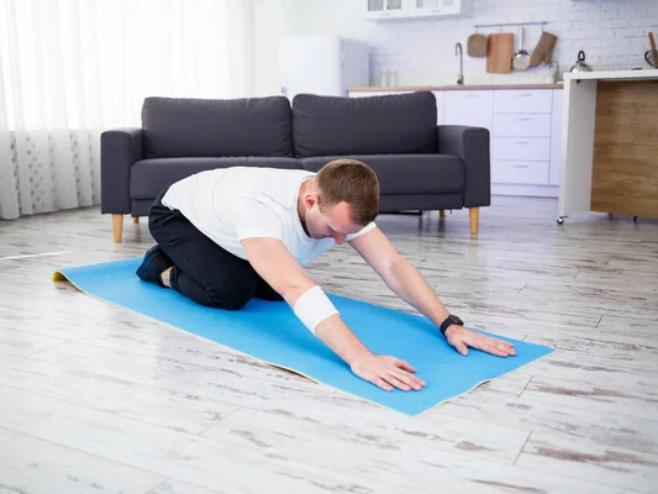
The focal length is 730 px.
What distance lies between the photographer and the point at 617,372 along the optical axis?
1.83m

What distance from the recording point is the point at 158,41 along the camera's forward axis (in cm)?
564

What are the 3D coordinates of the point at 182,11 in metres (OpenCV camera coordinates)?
(-1.18, -1.89, 5.88)

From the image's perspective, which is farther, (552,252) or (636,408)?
(552,252)

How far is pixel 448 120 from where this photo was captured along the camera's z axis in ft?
19.3

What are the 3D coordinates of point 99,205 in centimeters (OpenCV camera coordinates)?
(-166, -30, 527)

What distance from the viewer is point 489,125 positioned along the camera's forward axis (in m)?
5.74

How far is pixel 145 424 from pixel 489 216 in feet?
11.5

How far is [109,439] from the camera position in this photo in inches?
57.8

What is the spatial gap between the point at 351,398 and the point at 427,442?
10.5 inches

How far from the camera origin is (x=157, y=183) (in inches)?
145

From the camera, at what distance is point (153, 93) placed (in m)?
5.68

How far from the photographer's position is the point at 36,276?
2.97m

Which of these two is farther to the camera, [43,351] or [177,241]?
[177,241]

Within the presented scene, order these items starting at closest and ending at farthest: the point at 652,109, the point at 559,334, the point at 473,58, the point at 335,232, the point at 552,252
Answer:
the point at 335,232
the point at 559,334
the point at 552,252
the point at 652,109
the point at 473,58

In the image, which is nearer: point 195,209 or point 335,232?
point 335,232

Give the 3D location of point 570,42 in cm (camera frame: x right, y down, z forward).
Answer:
(195, -165, 589)

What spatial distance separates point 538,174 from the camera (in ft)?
18.5

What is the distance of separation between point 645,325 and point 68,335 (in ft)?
5.71

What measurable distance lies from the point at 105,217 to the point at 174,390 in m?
3.16

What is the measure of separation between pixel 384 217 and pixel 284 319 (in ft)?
8.10

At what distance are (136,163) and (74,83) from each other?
5.15 ft

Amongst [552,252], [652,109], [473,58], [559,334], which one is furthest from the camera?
[473,58]
